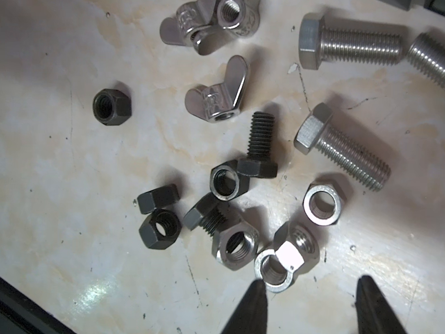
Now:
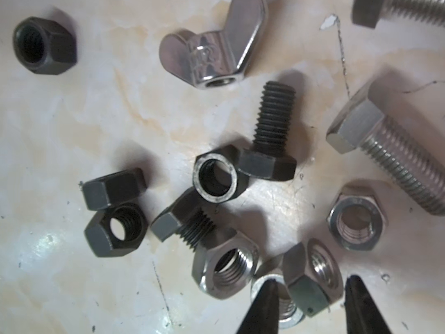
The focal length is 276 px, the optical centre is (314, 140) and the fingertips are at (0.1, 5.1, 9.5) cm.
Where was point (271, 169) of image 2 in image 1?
[258, 169]
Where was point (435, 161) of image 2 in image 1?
[368, 153]
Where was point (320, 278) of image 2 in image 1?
[301, 248]
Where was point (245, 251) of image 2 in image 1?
[248, 234]
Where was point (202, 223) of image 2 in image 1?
[217, 217]
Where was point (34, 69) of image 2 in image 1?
[105, 123]
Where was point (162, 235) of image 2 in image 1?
[190, 225]
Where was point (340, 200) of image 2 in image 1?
[310, 189]
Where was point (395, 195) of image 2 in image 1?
[350, 182]
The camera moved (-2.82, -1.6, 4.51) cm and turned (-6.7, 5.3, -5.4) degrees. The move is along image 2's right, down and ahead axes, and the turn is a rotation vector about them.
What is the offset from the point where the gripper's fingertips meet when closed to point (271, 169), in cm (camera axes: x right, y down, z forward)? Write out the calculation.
Match in image 1: (258, 169)
Lens distortion: small
Corrected for the turn = (258, 169) rotated by (6.7, -5.3, 5.4) degrees = (230, 130)
Disparity in x = 230 - 271 = -41 px
Pixels from centre = 230 - 314 = -84 px
Depth = (focal length * move right - pixels from centre * move ahead) / disparity = (276 * (-2.82) - (-84) * 4.51) / (-41) = (-778.32 - (-378.84)) / (-41) = -399.48 / (-41) = 9.7 cm
Right of the camera = (x - centre x) * depth / focal length = (271 - 314) * 9.7 / 276 = -1.5 cm
Down from the camera = (y - centre y) * depth / focal length = (169 - 140) * 9.7 / 276 = 1.0 cm
Offset = (right, down, depth) - fingertips = (-1.5, 1.0, 9.7) - (0.1, 5.1, 9.5) = (-1.6, -4.1, 0.2) cm
Is that point where the fingertips would close? no
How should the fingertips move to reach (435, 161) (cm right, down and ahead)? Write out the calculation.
Match in image 1: (368, 153)
Lens distortion: small
Corrected for the turn = (368, 153) rotated by (6.7, -5.3, 5.4) degrees = (342, 125)
Disparity in x = 342 - 435 = -93 px
Pixels from centre = 342 - 314 = 28 px
Depth = (focal length * move right - pixels from centre * move ahead) / disparity = (276 * (-2.82) - 28 * 4.51) / (-93) = (-778.32 - 126.28) / (-93) = -904.6 / (-93) = 9.7 cm
Right of the camera = (x - centre x) * depth / focal length = (435 - 314) * 9.7 / 276 = 4.3 cm
Down from the camera = (y - centre y) * depth / focal length = (161 - 140) * 9.7 / 276 = 0.7 cm
Offset = (right, down, depth) - fingertips = (4.3, 0.7, 9.7) - (0.1, 5.1, 9.5) = (4.2, -4.4, 0.2) cm
Is that point where the fingertips would close? no
